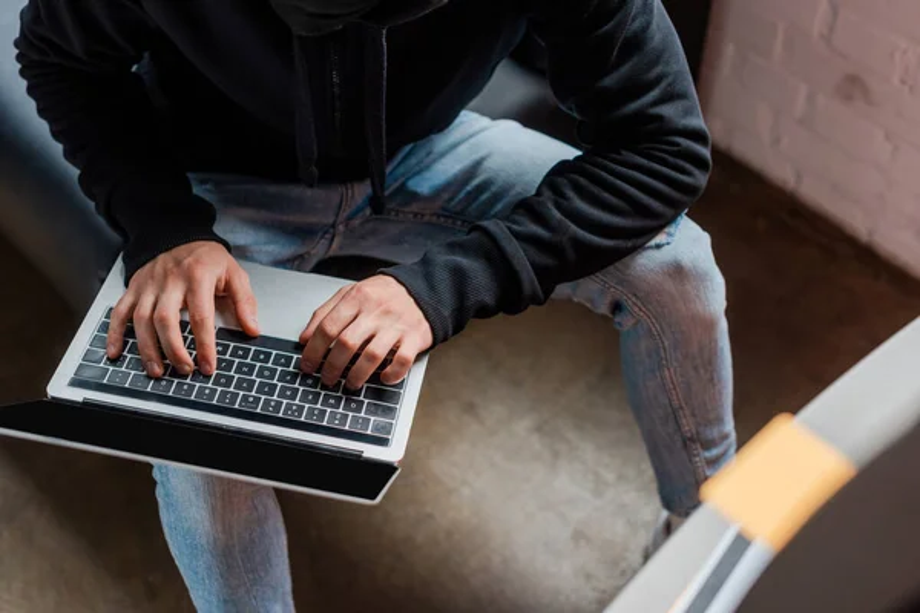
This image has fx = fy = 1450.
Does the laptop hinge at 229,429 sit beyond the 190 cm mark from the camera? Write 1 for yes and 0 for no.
0

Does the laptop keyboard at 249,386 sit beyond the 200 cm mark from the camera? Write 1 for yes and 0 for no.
0

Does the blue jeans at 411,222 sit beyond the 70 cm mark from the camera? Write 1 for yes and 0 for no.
1

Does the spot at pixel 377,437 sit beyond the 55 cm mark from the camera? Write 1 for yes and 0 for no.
1

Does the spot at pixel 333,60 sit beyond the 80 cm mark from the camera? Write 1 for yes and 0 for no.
1

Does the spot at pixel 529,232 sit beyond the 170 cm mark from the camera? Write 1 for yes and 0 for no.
0

